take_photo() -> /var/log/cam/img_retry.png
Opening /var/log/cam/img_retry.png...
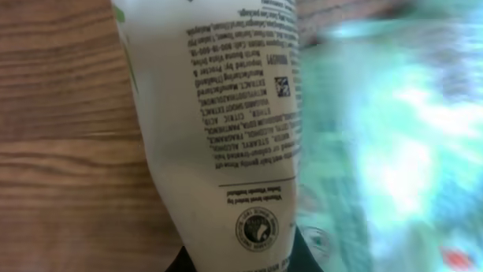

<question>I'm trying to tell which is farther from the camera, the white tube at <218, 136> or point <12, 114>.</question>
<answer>point <12, 114></answer>
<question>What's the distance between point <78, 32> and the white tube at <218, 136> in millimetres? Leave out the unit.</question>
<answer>98</answer>
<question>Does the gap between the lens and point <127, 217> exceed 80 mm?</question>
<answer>Yes.</answer>
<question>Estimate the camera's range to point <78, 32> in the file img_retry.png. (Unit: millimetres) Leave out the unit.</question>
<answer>112</answer>
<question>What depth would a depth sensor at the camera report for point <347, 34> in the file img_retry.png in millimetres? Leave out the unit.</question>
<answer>100</answer>
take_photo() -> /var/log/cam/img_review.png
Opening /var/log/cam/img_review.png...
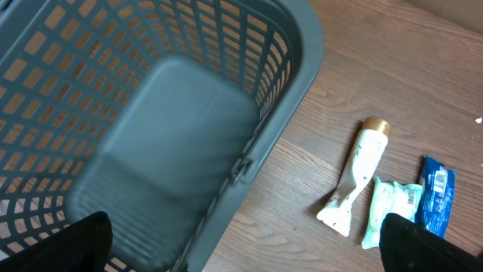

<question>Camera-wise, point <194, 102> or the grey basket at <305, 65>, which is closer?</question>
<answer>grey basket at <305, 65></answer>
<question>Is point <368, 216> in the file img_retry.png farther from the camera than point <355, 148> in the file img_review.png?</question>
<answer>No.</answer>
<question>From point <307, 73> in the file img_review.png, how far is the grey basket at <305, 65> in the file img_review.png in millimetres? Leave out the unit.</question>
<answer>7</answer>
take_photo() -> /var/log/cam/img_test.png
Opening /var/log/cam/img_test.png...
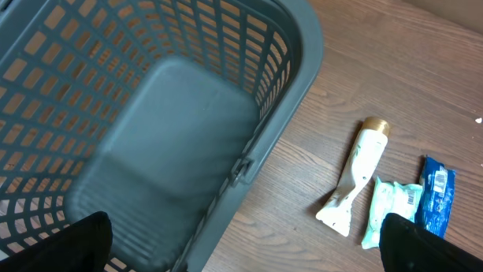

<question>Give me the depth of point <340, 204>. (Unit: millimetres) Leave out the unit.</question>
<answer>426</answer>
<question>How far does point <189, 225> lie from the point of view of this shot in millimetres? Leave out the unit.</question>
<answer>446</answer>
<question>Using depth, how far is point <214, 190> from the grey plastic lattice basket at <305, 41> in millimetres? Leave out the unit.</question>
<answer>321</answer>
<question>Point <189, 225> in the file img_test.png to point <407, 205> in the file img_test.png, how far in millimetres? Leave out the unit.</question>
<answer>379</answer>
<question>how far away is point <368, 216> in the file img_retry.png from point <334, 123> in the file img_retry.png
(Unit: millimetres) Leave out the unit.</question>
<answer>46</answer>
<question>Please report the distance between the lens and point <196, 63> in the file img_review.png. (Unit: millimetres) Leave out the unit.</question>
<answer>482</answer>
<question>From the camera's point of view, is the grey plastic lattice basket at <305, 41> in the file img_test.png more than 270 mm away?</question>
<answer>No.</answer>
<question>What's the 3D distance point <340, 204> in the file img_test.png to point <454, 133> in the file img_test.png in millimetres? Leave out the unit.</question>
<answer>274</answer>
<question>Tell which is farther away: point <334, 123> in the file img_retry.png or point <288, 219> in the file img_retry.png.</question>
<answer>point <334, 123> in the file img_retry.png</answer>
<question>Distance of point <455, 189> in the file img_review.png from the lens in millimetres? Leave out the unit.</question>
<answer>464</answer>
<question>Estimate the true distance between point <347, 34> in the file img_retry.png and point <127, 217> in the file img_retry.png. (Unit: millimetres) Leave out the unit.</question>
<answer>130</answer>
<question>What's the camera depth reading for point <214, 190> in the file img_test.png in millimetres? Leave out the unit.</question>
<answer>454</answer>
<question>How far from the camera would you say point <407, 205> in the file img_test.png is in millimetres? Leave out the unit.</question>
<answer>433</answer>
